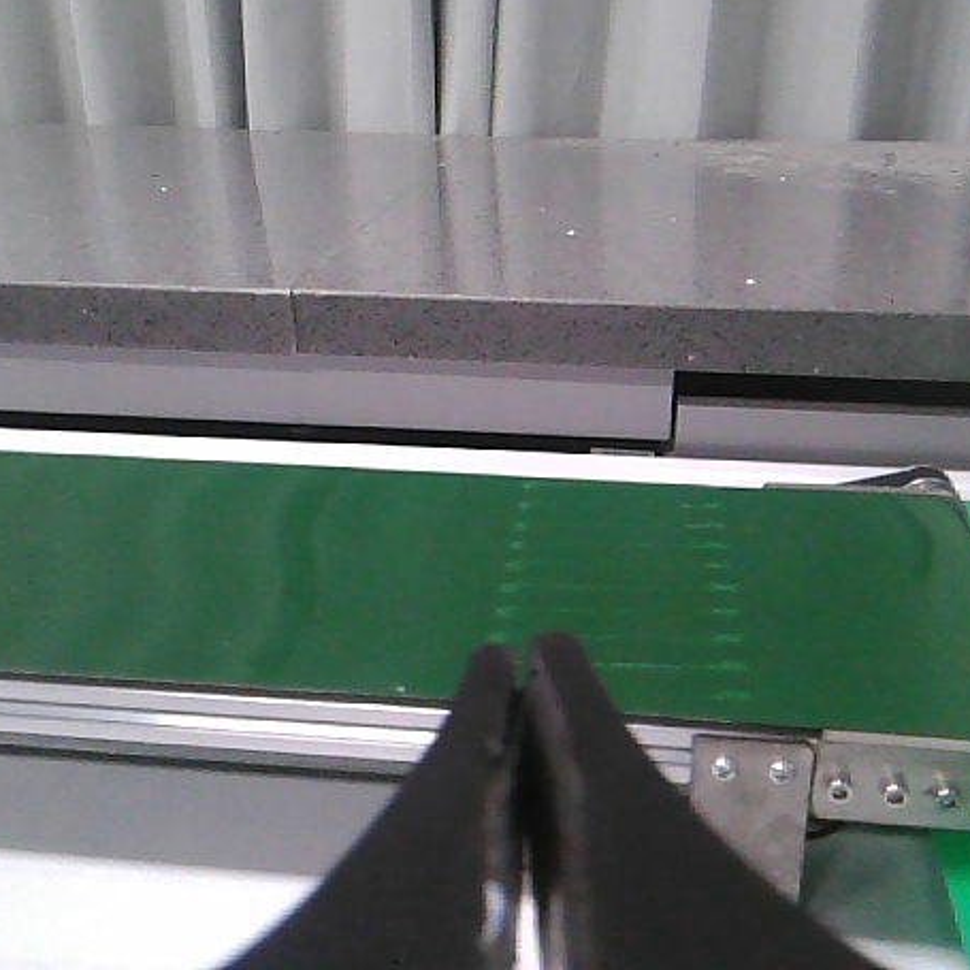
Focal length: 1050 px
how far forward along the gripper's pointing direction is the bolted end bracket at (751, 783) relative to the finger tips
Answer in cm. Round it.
15 cm
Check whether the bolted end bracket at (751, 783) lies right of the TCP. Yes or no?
Yes
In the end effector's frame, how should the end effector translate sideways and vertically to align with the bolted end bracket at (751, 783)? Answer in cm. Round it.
Right: 6 cm, then down: 13 cm
